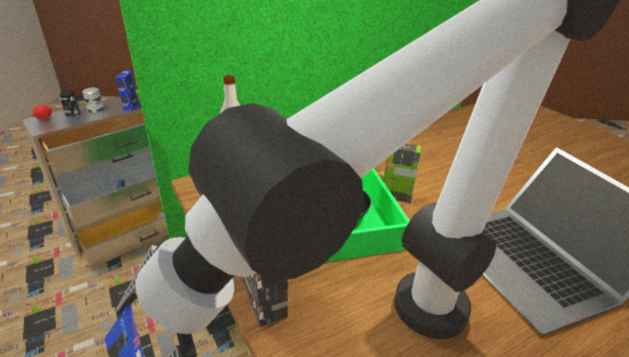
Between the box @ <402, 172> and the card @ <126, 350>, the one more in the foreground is the card.
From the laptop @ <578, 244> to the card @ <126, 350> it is 36.9 inches.
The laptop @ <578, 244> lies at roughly 36.4 inches from the camera.
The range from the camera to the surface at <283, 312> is 30.5 inches.
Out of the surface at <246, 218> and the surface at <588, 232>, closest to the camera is the surface at <246, 218>.
